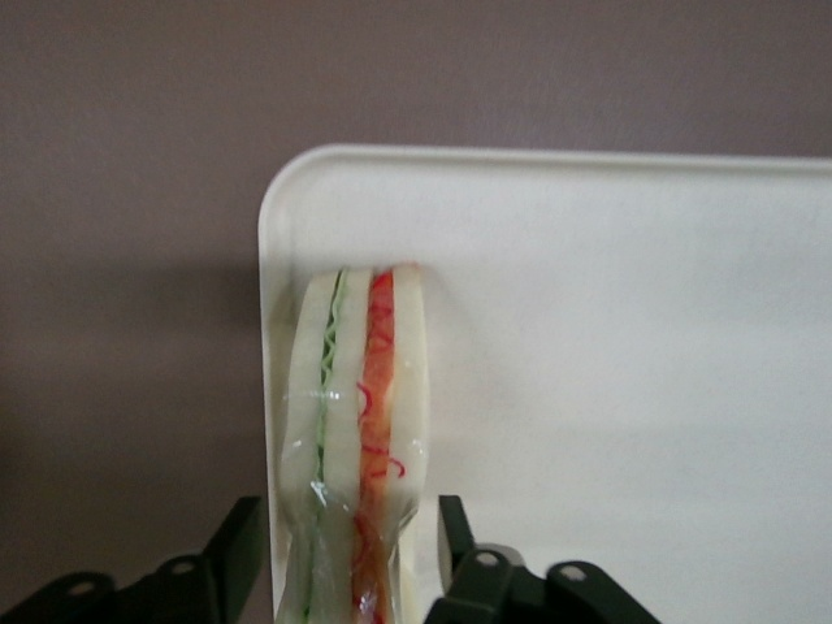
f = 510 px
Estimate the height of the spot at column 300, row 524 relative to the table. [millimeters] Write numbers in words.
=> Eighty millimetres
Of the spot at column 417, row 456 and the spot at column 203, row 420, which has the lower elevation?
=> The spot at column 203, row 420
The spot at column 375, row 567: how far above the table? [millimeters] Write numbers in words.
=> Eighty-eight millimetres
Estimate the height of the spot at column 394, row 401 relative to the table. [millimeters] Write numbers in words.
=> Fifty-one millimetres
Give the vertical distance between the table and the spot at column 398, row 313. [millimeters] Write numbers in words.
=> Thirty-one millimetres
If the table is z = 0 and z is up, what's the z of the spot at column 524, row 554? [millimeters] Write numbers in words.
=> Zero millimetres
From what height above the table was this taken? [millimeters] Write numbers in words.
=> Two hundred nineteen millimetres
